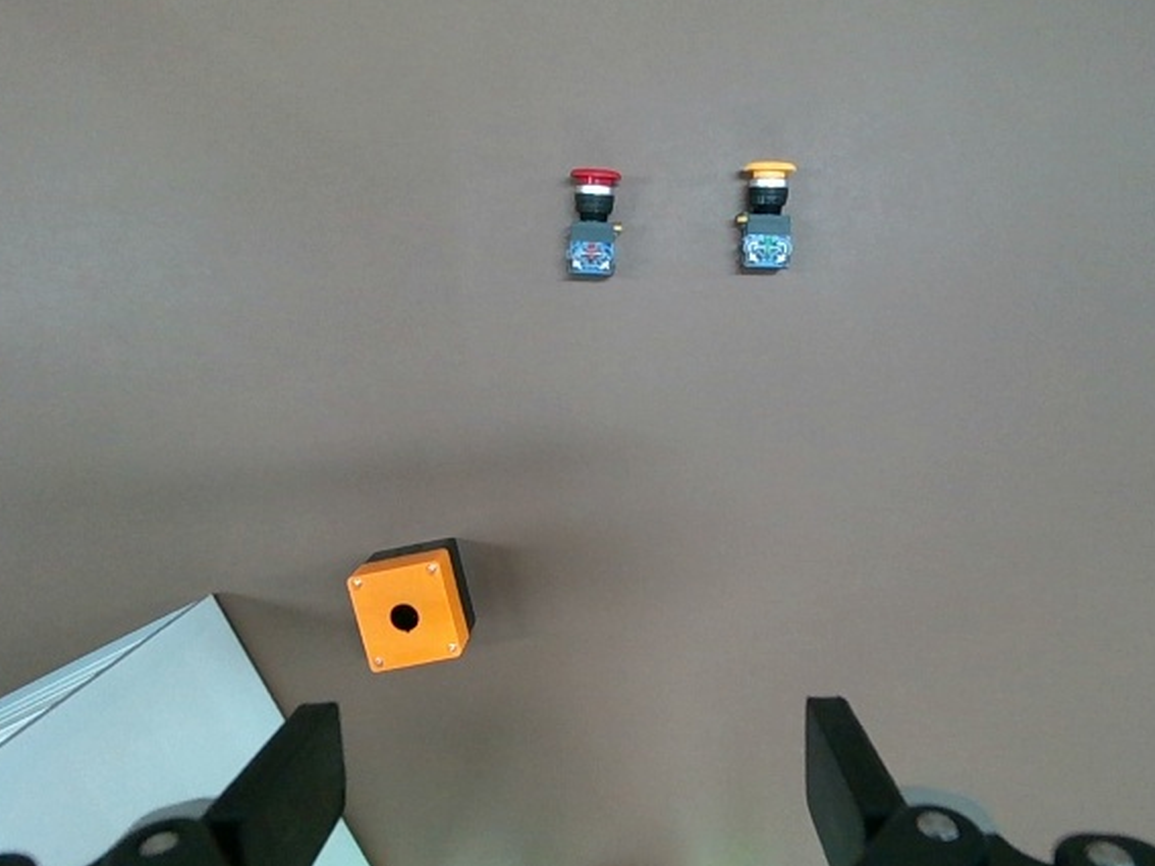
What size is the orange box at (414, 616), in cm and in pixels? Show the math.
Actual size ~ 8.8 cm
Opposite edges: (399, 549), (425, 662)
Apparent size = sqrt((425 - 399)**2 + (662 - 549)**2) = 116 px
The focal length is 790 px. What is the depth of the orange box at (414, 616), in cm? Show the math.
Distance from the camera = focal length * actual size / apparent size = 790 * 8.8 / 116 = 59.9 cm
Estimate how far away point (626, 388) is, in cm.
62.8
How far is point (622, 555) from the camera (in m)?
0.650
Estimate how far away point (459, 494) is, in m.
0.642
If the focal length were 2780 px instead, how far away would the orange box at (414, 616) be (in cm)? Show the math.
Distance from the camera = focal length * actual size / apparent size = 2780 * 8.8 / 116 = 210.9 cm
